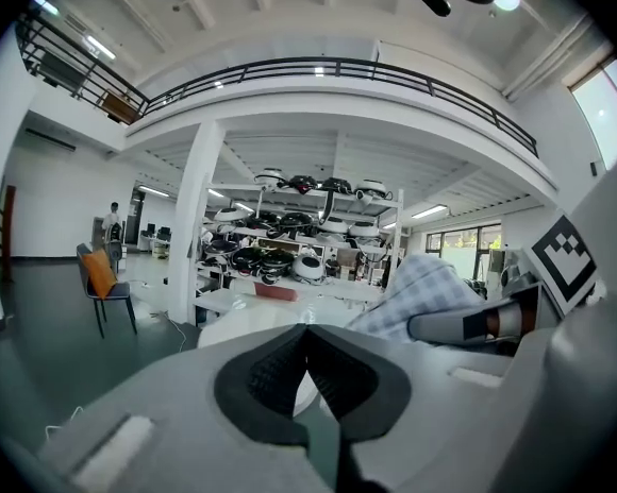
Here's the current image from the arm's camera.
By my estimate, the spot at (238, 154) is 2.56 metres from the camera.
The scene depth at the spot at (176, 269) is 1.38 metres.
The z-distance from the camera to the spot at (359, 163) is 2.41 metres.
In the depth comparison of the spot at (324, 108) and the spot at (384, 145), the closer one is the spot at (324, 108).
